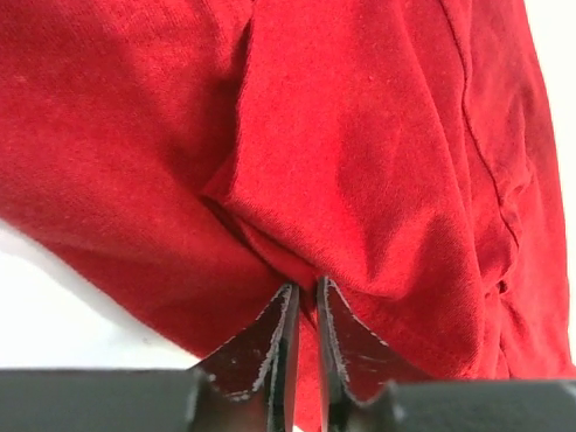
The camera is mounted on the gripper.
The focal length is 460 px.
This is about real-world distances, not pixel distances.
(1) Measure how far pixel <250, 140> and pixel <32, 77> are from each other.
Solution: Best guess: 4.9 cm.
(2) camera distance: pixel <296, 5> less than pixel <270, 380>?
Solution: No
(3) Guess how far pixel <32, 77> is from the lens.
Solution: Looks like 8.8 cm.
(4) How far would I have to move to get from pixel <82, 331> to pixel <4, 53> in a straight line?
Solution: Best guess: 6.4 cm.
